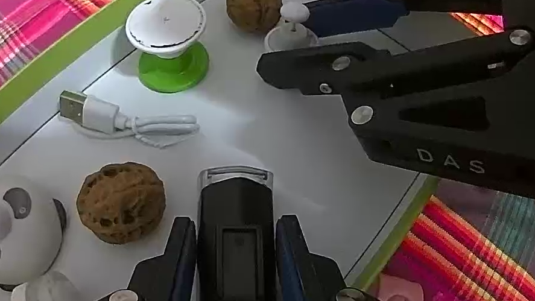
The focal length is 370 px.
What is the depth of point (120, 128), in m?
0.15
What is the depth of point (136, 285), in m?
0.09
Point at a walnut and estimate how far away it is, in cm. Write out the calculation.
Pixel: (119, 201)
Opposite edges: (104, 166), (140, 238)
Span in pixels = √((140 − 104)² + (238 − 166)²) = 80 px
Real span ≈ 2.8 cm
Distance from the camera = focal length × real span ÷ span in pixels = 370 × 2.8 ÷ 80 = 12.9 cm
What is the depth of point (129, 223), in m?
0.12
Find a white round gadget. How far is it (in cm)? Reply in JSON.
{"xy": [15, 228], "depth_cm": 11.8}
